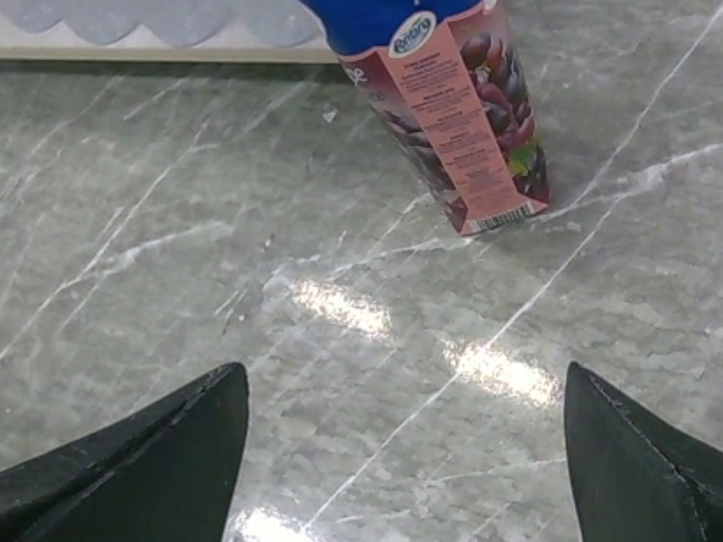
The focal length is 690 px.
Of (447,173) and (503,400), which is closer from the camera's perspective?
(447,173)

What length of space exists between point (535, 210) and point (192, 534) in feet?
1.110

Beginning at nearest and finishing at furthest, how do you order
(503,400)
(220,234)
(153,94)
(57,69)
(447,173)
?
(447,173)
(503,400)
(220,234)
(153,94)
(57,69)

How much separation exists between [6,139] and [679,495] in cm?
70.1

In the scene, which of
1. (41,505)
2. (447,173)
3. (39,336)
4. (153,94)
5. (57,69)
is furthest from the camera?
(57,69)

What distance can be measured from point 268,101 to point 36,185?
0.228m

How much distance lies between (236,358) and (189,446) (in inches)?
14.43

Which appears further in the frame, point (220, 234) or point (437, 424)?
point (220, 234)

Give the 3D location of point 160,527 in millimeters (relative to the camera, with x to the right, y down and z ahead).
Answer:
(-30, 38, 105)

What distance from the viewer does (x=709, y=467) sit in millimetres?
85

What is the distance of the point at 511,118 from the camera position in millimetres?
336

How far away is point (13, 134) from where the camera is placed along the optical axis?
25.96 inches

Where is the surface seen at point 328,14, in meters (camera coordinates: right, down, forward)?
(-0.012, -0.096, 0.265)

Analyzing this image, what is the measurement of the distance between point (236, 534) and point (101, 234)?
268mm

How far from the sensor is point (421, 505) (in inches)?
15.41

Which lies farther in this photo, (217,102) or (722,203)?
(217,102)

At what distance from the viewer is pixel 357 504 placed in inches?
16.02

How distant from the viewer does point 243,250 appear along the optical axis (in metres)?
0.506

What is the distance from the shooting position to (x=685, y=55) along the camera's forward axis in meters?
0.418

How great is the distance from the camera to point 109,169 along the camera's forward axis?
59.1 centimetres

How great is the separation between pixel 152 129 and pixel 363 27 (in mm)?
362

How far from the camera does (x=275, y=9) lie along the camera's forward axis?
0.442 meters

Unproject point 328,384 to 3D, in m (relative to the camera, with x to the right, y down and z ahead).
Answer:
(-0.021, 0.072, 0.442)
